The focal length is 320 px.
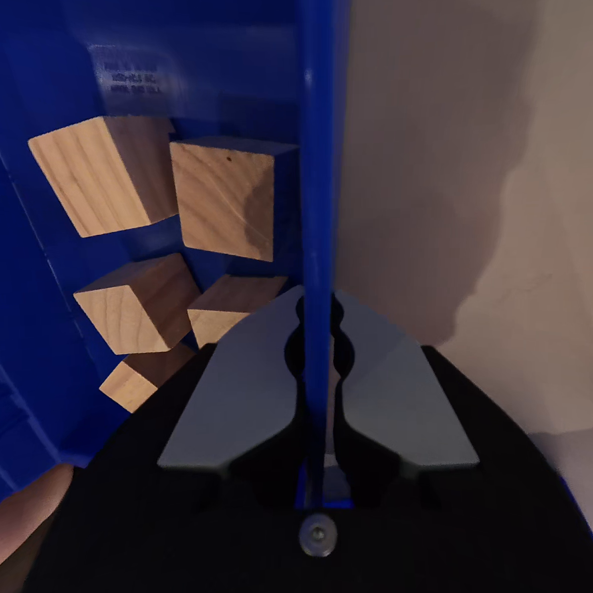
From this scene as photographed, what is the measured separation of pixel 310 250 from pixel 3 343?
0.219 m

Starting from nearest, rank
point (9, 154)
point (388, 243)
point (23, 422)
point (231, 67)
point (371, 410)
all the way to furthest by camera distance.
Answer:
point (371, 410), point (231, 67), point (388, 243), point (9, 154), point (23, 422)

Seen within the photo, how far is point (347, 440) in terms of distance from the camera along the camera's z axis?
0.069m

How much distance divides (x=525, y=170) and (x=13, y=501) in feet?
1.378

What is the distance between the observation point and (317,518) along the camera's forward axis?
51mm

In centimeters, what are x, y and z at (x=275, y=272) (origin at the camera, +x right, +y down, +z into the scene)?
(-0.9, -1.2, 16.5)

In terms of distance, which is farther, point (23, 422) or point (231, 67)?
point (23, 422)

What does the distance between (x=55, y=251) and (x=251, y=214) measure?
0.149 metres

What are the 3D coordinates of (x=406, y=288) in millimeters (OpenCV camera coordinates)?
(57, -4, 162)

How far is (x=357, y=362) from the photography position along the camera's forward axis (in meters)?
0.088

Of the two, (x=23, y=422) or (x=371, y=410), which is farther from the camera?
(x=23, y=422)

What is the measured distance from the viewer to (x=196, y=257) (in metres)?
0.176

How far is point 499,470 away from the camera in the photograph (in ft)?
0.192

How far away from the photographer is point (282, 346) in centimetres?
9.6

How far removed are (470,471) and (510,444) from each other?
0.012 meters

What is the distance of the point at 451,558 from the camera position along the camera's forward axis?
44mm

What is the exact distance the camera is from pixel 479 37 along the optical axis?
111mm

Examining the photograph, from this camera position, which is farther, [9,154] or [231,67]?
[9,154]

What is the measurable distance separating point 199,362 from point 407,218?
0.110 metres

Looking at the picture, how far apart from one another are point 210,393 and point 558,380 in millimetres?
182

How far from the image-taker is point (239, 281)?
165mm

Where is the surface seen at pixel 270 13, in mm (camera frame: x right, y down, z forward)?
(-8, -98, 118)

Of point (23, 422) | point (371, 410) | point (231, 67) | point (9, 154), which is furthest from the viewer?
point (23, 422)
